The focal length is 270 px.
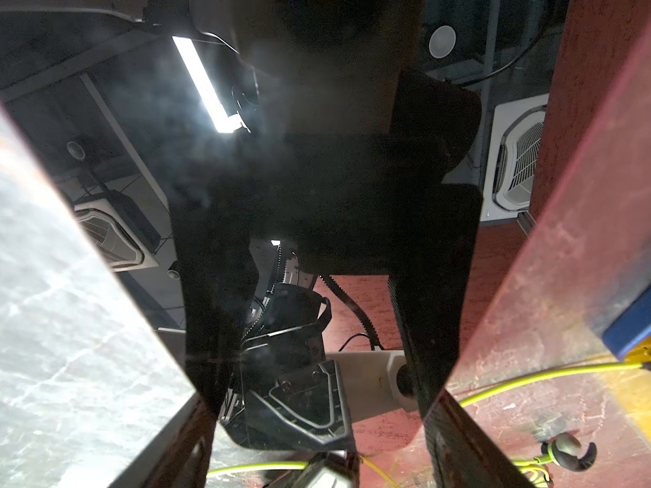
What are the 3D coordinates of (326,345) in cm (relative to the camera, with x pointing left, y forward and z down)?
(0.0, 7.5, 2.6)

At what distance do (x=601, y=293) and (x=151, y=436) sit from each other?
0.173m

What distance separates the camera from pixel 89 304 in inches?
2.49

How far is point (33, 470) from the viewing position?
12.5cm

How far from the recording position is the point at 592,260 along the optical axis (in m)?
0.074

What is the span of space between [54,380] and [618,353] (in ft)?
0.602

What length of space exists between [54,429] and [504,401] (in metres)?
0.192

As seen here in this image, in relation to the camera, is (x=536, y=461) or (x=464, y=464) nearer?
(x=464, y=464)

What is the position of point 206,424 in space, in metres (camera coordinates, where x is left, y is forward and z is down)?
(0.038, 0.086, 0.054)

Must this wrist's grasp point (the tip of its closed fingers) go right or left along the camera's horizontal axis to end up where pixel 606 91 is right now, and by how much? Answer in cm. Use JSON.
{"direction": "right", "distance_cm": 4.9}

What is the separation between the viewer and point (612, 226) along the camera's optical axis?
6.7cm

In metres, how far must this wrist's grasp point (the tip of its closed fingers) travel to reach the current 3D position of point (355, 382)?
0.017

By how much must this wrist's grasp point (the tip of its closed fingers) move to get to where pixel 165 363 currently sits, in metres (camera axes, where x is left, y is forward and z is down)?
(0.046, -0.013, -0.015)

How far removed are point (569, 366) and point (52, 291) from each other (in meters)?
0.175

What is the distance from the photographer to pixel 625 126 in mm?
51

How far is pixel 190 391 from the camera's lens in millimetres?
95

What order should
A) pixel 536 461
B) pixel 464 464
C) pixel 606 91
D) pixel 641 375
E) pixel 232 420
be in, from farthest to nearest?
pixel 536 461
pixel 641 375
pixel 232 420
pixel 464 464
pixel 606 91

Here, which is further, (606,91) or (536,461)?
(536,461)

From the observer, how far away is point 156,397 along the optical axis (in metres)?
0.095

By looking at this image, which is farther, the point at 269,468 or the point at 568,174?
the point at 269,468

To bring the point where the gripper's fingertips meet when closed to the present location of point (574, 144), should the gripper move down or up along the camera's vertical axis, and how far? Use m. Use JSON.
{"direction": "up", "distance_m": 0.067}

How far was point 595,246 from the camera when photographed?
0.070 meters

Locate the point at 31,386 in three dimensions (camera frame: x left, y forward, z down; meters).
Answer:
(0.090, 0.082, 0.041)

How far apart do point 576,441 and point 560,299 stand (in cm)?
16.4

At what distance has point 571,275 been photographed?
0.253 feet

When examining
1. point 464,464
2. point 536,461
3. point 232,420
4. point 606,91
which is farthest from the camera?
point 536,461

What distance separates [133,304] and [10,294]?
0.025m
